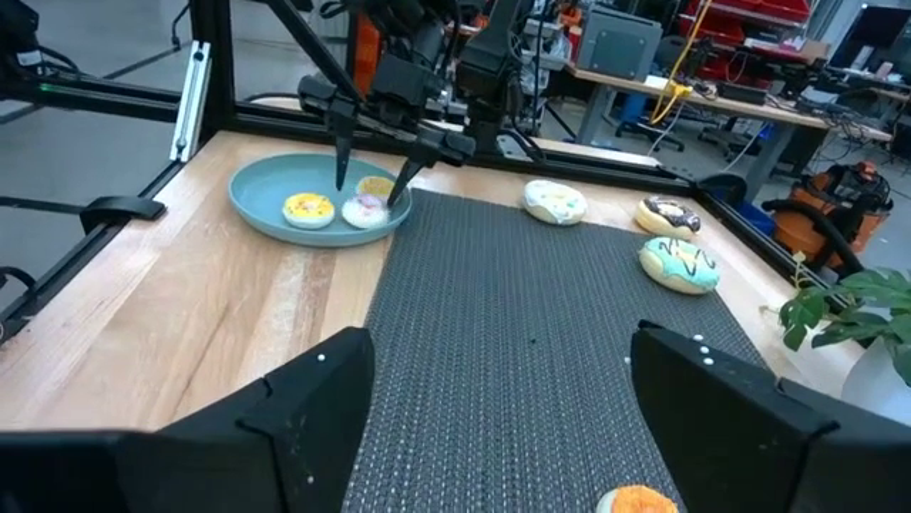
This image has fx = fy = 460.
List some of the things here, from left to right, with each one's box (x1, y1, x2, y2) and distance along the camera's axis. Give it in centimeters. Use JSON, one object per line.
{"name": "blue plate", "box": [229, 154, 411, 247], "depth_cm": 48.2}
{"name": "yellow frosted donut", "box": [282, 192, 335, 229], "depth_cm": 44.0}
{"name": "dark gray placemat", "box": [346, 190, 762, 512], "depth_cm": 37.6}
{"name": "gray metal box", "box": [576, 6, 662, 81], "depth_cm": 208.7}
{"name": "turquoise frosted donut", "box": [639, 237, 720, 295], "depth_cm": 48.0}
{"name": "orange vacuum cleaner", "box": [762, 162, 892, 276], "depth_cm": 239.0}
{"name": "green potted plant", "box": [779, 255, 911, 425], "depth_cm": 37.0}

